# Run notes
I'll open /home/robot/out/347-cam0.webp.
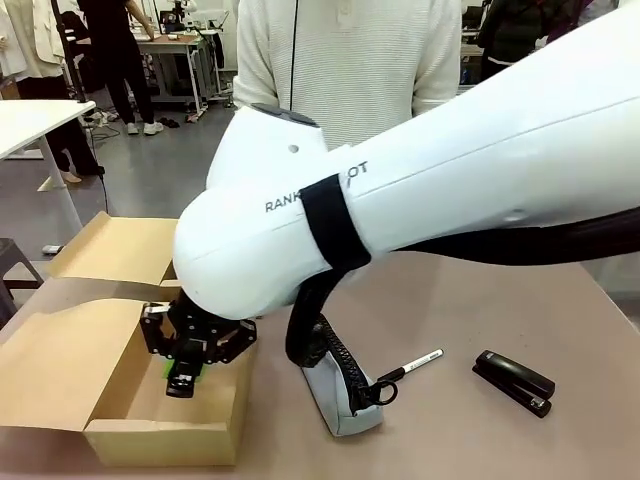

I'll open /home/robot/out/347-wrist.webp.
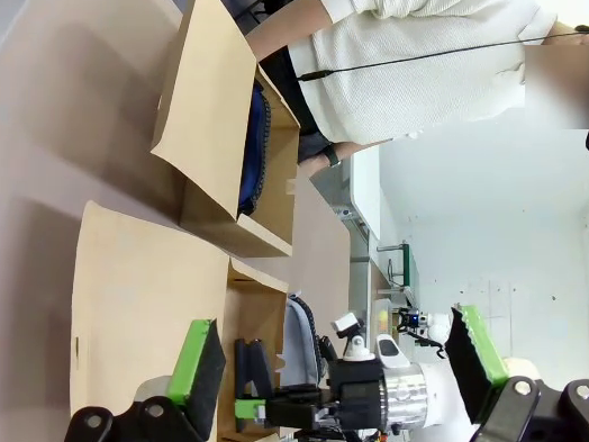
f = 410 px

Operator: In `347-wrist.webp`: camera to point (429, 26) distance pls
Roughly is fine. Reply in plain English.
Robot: The distance between the lens and point (429, 26) is 77 centimetres.
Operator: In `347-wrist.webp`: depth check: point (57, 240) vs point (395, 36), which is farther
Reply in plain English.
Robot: Depth comparison of point (57, 240) and point (395, 36): the farther is point (395, 36).
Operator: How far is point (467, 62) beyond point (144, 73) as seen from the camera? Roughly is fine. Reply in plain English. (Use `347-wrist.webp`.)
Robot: Measured from the camera, point (467, 62) sits behind point (144, 73) by 24 centimetres.
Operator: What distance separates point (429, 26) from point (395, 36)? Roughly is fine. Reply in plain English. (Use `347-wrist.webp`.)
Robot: The estimated distance from point (395, 36) to point (429, 26) is 8 centimetres.
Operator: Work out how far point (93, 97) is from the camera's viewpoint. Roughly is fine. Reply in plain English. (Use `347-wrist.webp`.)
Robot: The image puts point (93, 97) at a depth of 44 centimetres.
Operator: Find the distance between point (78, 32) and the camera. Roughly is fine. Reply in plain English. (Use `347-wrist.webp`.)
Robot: The camera is separated from point (78, 32) by 41 centimetres.
